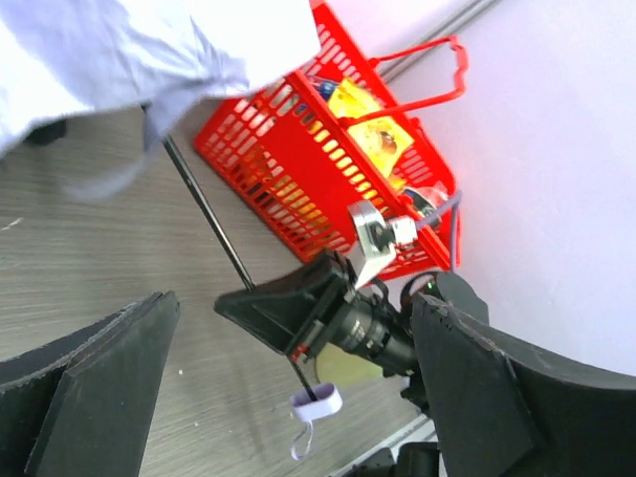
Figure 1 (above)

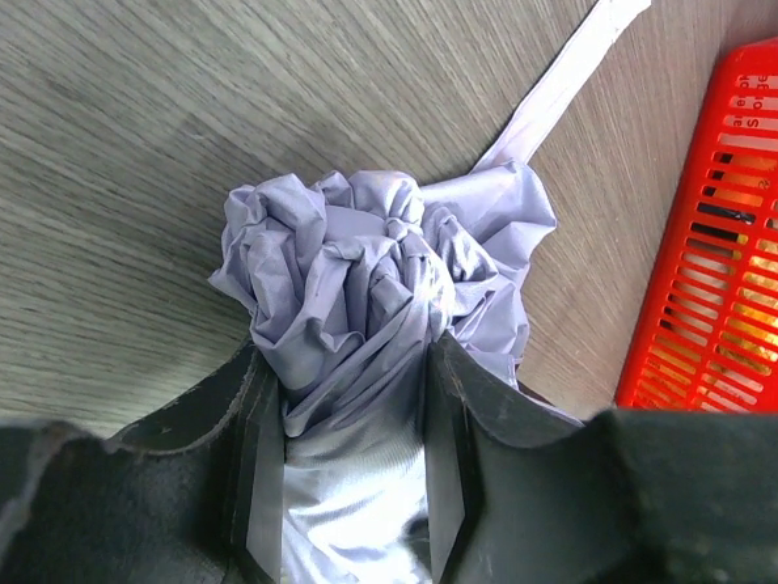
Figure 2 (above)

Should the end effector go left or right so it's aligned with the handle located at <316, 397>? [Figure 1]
Right

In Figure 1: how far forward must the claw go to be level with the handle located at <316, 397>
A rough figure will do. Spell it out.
Seventy-seven millimetres

